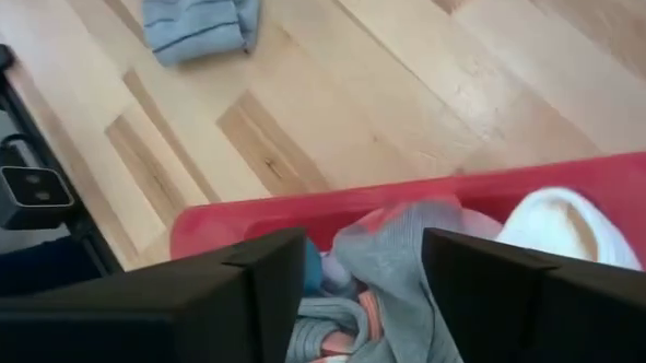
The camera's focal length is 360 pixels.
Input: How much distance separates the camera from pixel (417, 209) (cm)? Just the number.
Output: 17.6
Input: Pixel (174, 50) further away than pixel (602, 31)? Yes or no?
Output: yes
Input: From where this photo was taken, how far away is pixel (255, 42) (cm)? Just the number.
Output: 28.1
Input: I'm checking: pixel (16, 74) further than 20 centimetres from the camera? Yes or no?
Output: yes
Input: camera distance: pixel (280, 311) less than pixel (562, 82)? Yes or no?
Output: yes
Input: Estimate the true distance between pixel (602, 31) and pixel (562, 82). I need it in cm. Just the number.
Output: 3.7
